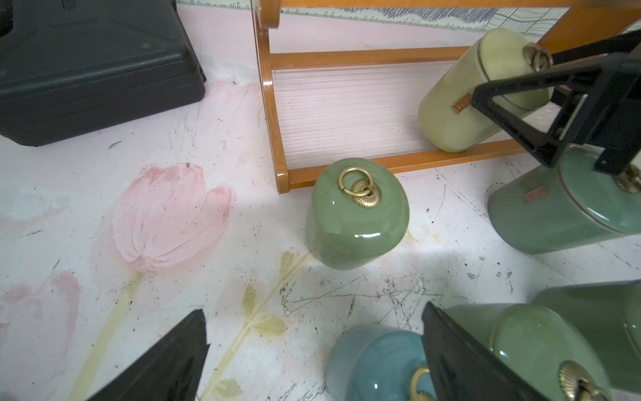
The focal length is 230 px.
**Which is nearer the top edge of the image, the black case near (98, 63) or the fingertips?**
the black case near (98, 63)

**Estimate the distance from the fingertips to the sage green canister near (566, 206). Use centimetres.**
24 cm

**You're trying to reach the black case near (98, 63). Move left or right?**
left

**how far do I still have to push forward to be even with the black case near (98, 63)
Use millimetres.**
176 mm

